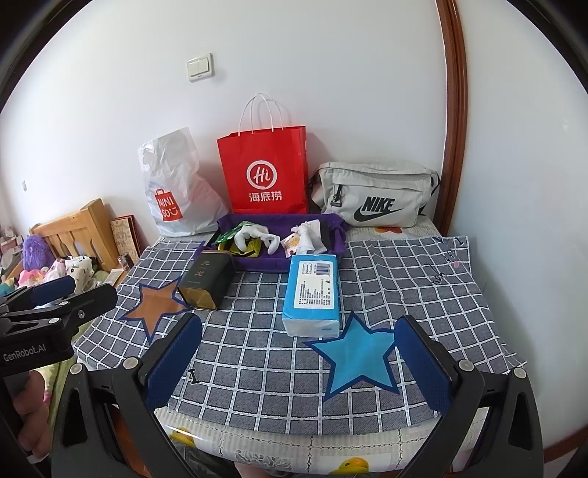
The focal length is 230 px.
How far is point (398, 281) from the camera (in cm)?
45.1
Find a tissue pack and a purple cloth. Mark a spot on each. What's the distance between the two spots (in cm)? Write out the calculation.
Tissue pack: pixel (311, 302), depth: about 35.6 cm
Purple cloth: pixel (278, 224), depth: about 64.8 cm
Difference across the image: about 17.6 cm
Depth difference = 64.8 - 35.6 = 29.2 cm
Straight-line distance = sqrt(difference across the image^2 + depth difference^2) = sqrt(17.6^2 + 29.2^2) = 34.1 cm
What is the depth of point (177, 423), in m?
0.233
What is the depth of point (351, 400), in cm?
26.4
